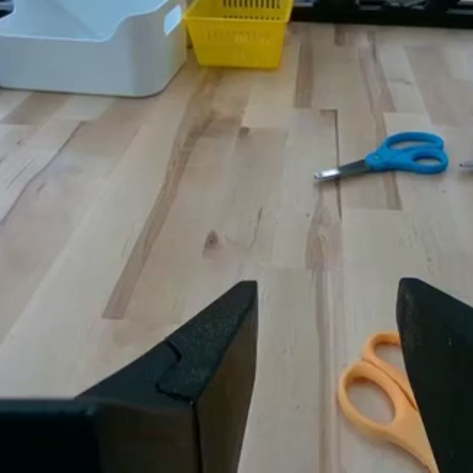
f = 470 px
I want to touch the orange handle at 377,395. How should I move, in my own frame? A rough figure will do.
right 3 cm, down 10 cm and forward 8 cm
